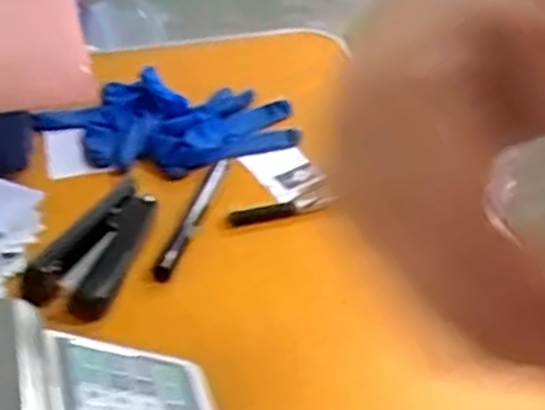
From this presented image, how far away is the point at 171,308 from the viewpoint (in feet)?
1.859

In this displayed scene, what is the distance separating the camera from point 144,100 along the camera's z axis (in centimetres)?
74.3

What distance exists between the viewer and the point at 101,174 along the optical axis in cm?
69.0

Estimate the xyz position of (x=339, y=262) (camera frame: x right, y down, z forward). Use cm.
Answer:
(5.0, 4.3, 60.7)

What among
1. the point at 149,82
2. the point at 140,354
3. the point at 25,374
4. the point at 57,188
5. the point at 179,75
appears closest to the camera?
the point at 25,374

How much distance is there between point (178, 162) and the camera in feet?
2.263

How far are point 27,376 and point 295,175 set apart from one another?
13.93 inches

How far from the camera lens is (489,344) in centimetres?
16.4

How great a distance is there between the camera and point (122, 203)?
2.017 feet

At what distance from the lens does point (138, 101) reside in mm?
743

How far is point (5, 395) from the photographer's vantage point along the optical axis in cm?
36.6

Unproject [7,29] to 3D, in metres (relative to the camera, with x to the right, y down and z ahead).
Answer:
(-0.268, -0.178, 0.809)

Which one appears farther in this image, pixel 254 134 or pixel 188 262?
pixel 254 134

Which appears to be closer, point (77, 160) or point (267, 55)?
point (77, 160)

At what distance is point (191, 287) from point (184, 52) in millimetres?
379

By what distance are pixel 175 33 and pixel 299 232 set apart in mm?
1494

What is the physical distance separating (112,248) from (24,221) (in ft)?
0.294

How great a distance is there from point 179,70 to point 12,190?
1.046 ft

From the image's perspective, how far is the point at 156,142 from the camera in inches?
27.88

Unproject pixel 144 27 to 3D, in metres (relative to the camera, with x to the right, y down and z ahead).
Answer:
(-0.305, -0.422, 1.914)

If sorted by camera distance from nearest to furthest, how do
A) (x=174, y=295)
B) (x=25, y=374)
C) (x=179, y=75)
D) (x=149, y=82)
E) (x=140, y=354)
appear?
(x=25, y=374), (x=140, y=354), (x=174, y=295), (x=149, y=82), (x=179, y=75)

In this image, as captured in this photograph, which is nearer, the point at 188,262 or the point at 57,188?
the point at 188,262

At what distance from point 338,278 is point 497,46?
0.432 m
